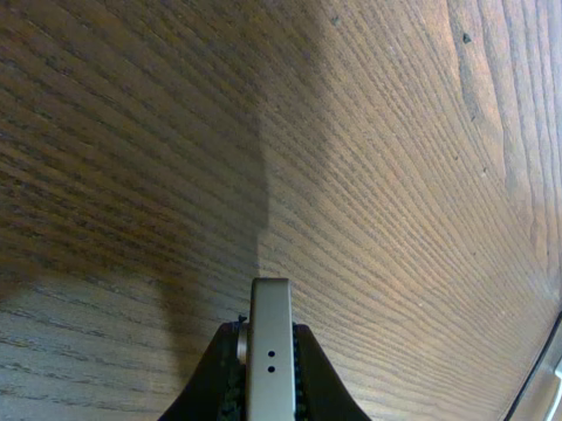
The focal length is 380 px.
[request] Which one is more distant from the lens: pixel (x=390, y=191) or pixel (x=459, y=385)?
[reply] Pixel (x=459, y=385), by depth.
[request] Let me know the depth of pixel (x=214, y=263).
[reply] I'd estimate 111 mm.
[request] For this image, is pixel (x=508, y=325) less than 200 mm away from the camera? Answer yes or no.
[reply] no
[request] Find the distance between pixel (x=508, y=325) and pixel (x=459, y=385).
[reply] My estimate is 74 mm.
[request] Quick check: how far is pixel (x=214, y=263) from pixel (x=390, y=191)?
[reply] About 79 mm.
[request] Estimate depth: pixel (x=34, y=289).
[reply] Roughly 82 mm.
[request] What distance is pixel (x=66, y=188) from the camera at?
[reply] That's 80 mm.
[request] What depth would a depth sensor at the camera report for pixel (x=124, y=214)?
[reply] Around 89 mm.
